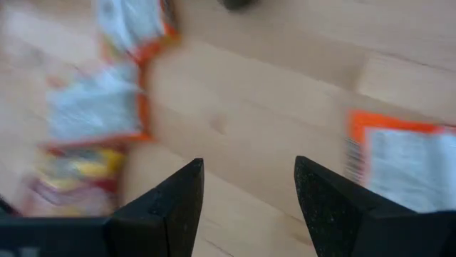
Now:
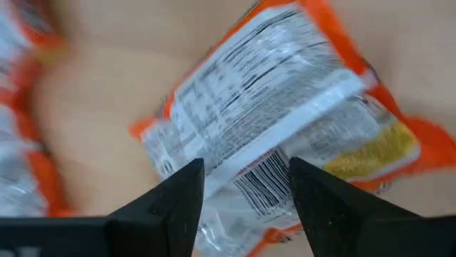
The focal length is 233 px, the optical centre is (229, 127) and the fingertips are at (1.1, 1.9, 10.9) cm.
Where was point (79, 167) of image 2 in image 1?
[170, 112]
